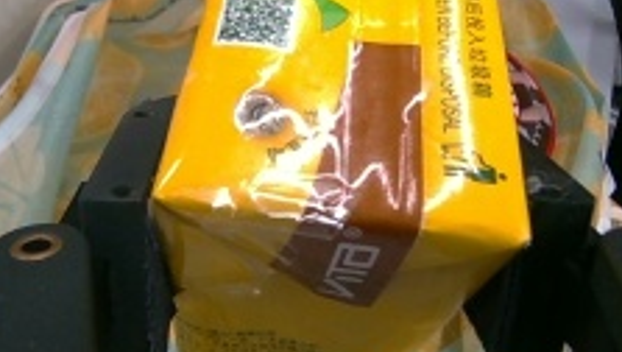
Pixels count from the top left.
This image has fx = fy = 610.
<question>Could you estimate how far the bag at 29,124 is from the camera in cm?</question>
<answer>16.5 centimetres.</answer>
<question>Could you estimate how far point 185,15 is from the camera in cm?</question>
<answer>21.1 centimetres.</answer>
<question>Could you estimate how far point 386,277 is from the camera in cm?</question>
<answer>8.1 centimetres.</answer>
<question>Could you estimate how far the carton at 338,82 is from the camera in cm?</question>
<answer>8.0 centimetres.</answer>
<question>Could you estimate how far point 545,269 is from the camera in cm?</question>
<answer>8.3 centimetres.</answer>
<question>Could you estimate how far point 1,99 is from the camera in cm?</question>
<answer>19.1 centimetres.</answer>
<question>Which is farther from the spot the photo was taken from, point 481,115 or point 26,216?</question>
<answer>Point 26,216.</answer>
